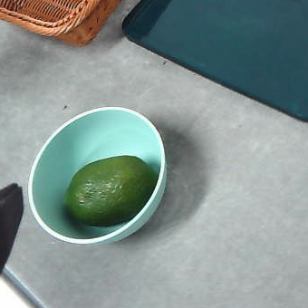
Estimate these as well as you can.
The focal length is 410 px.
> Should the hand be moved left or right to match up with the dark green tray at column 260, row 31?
right
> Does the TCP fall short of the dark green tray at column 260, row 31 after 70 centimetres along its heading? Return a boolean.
False
